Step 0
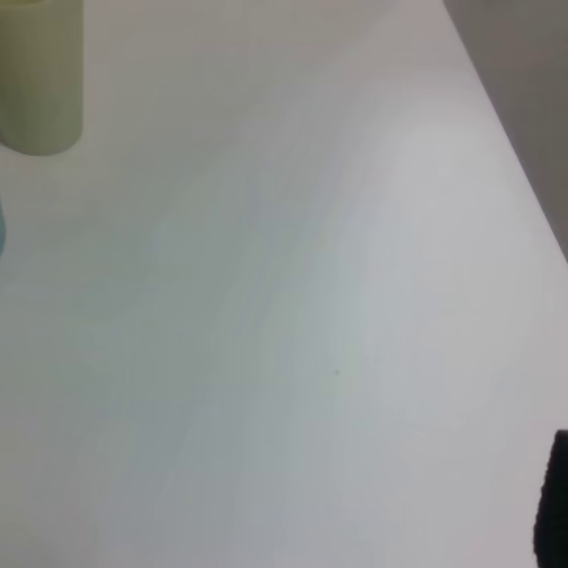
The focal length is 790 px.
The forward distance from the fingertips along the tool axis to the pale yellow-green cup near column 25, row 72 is 35 cm.
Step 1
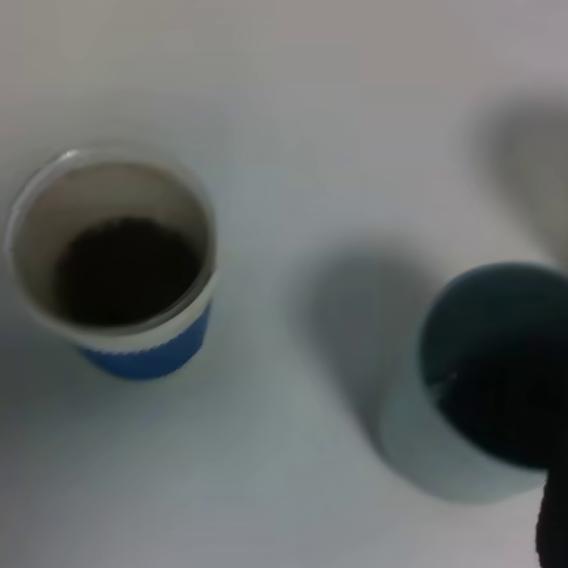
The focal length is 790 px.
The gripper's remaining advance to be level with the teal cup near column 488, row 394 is 20 cm.
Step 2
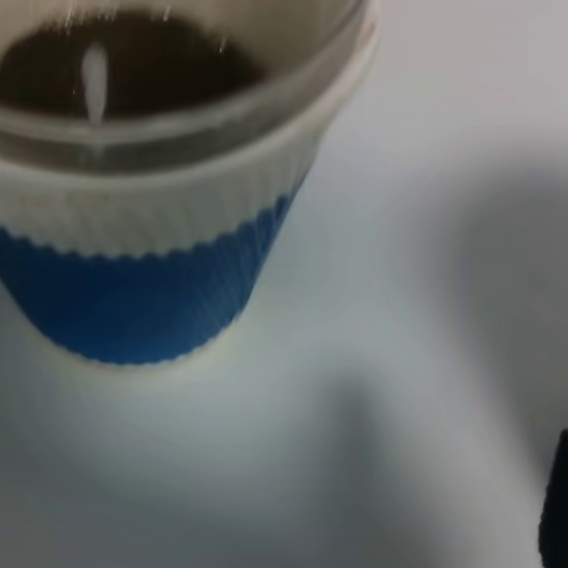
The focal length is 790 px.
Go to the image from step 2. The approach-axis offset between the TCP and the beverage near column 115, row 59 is 7 cm.
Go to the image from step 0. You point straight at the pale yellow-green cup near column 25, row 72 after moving 9 cm to the left and 3 cm up.
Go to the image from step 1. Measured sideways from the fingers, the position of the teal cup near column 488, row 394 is 12 cm to the right.
